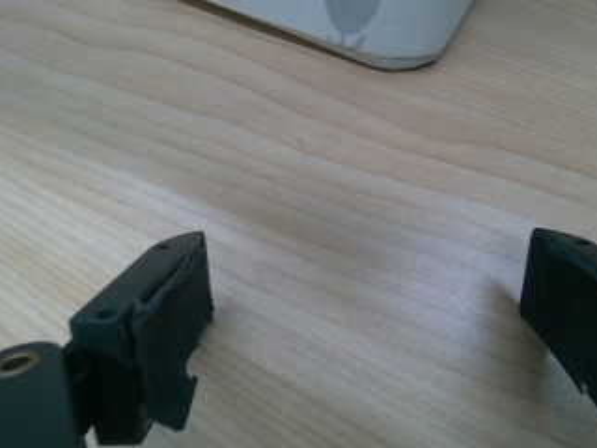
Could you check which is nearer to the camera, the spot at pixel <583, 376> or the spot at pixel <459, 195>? spot at pixel <583, 376>
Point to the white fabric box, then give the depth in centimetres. <377, 28>, 12.7 cm
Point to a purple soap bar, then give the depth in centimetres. No purple soap bar in view
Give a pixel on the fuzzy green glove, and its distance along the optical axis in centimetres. No fuzzy green glove in view
